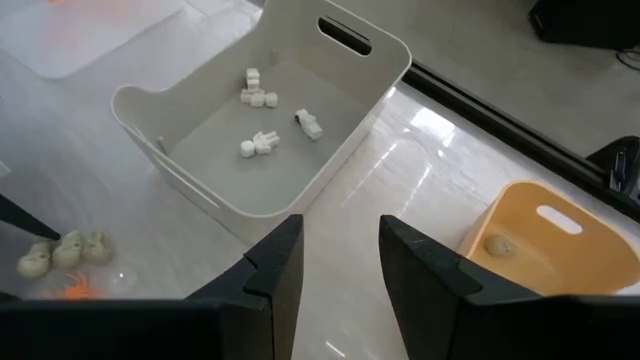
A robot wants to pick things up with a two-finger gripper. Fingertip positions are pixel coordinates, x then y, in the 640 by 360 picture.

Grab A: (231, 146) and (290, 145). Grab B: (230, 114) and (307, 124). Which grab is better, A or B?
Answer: A

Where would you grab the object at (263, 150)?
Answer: [[229, 131], [291, 164]]

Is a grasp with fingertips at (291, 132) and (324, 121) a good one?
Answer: Yes

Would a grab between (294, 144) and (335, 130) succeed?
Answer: No

